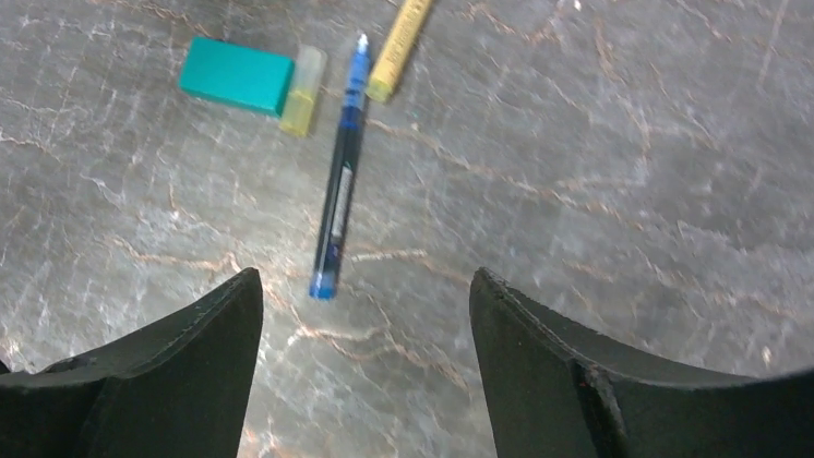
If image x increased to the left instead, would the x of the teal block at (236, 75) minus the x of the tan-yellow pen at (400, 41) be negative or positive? positive
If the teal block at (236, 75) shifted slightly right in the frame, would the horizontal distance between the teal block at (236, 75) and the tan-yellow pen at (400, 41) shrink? yes
